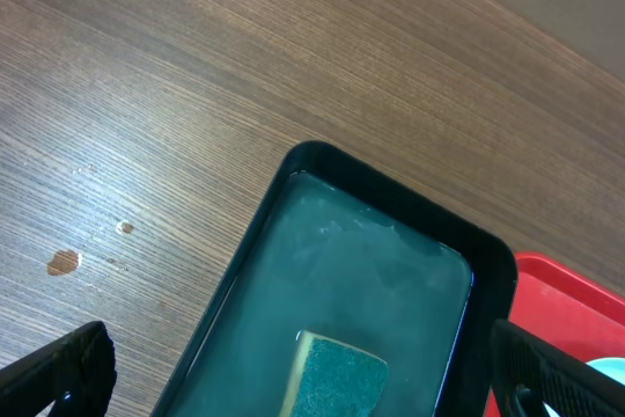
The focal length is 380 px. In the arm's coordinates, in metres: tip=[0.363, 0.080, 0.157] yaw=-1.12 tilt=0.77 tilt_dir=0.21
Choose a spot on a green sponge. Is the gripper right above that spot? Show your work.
Green sponge: at (339, 374)
Spot straight below the gripper: (243, 327)
Error right in the image ≈ 0.058 m
Error up in the image ≈ -0.027 m
Image right, in the arm's axes = (cos(yaw), sin(yaw)) = (cos(-1.12), sin(-1.12)) = (0.436, -0.900)
Image up, in the arm's axes = (-sin(yaw), cos(yaw)) = (0.900, 0.436)
Move = error right × image right + error up × image up = 0.058 × (0.436, -0.900) + (-0.027) × (0.900, 0.436) = (0.001, -0.064) m
Goal = tip + move = (0.363, 0.080) + (0.001, -0.064) = (0.364, 0.016) m
Distance to move = √(0.001² + (-0.064)²) = 0.064 m
Lined up (within 0.02 m)? 0.064 ≥ 0.02, so no
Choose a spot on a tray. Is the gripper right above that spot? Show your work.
Tray: at (568, 311)
Spot straight below the gripper: (243, 327)
Error right in the image ≈ 0.271 m
Error up in the image ≈ 0.013 m
Image right, in the arm's axes = (cos(yaw), sin(yaw)) = (cos(-1.12), sin(-1.12)) = (0.436, -0.900)
Image up, in the arm's axes = (-sin(yaw), cos(yaw)) = (0.900, 0.436)
Move = error right × image right + error up × image up = 0.271 × (0.436, -0.900) + 0.013 × (0.900, 0.436) = (0.130, -0.238) m
Goal = tip + move = (0.363, 0.080) + (0.130, -0.238) = (0.493, -0.158) m
Distance to move = √(0.130² + (-0.238)²) = 0.271 m
Lined up (within 0.02 m)? 0.271 ≥ 0.02, so no
